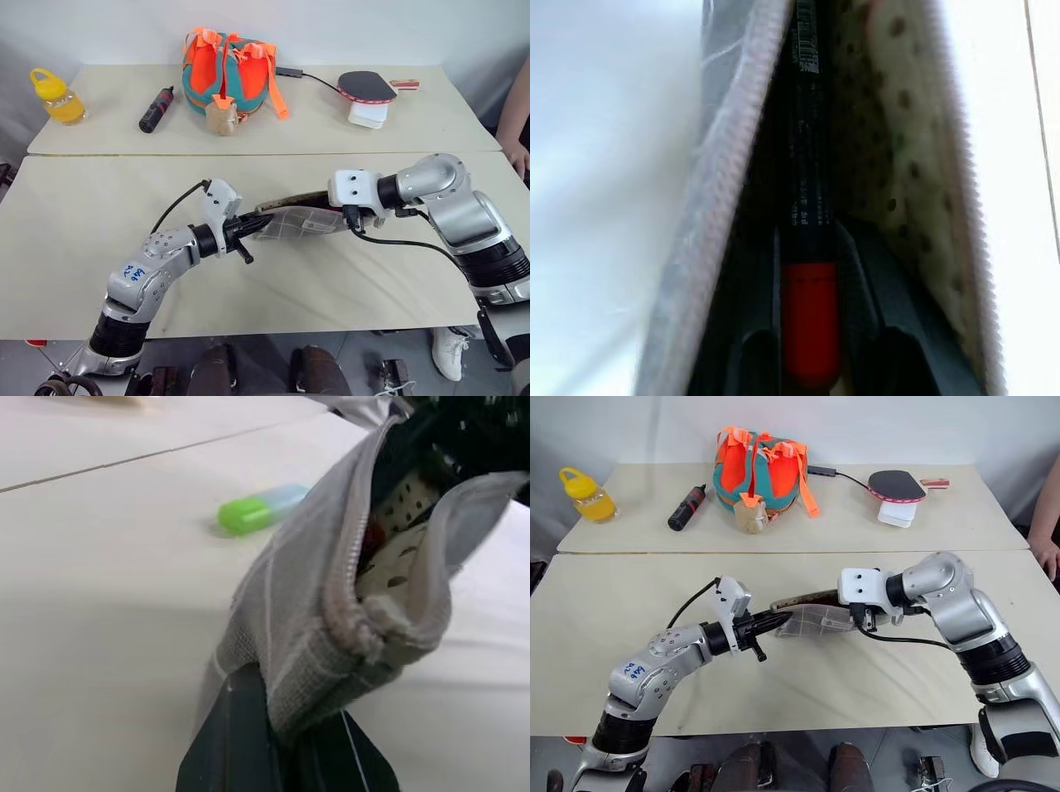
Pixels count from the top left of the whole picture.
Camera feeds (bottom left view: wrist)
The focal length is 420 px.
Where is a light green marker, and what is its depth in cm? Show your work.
Pixel: (260, 507)
Opposite edges: (258, 493), (268, 526)
Size in pixels = sqrt((268 - 258)^2 + (526 - 493)^2) = 34 px
Real size ≈ 2.6 cm
Depth = focal length * real size / size in pixels = 420 * 2.6 / 34 = 32.1 cm
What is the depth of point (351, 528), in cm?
7.3
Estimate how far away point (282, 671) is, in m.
0.068
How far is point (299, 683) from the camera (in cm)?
6.4
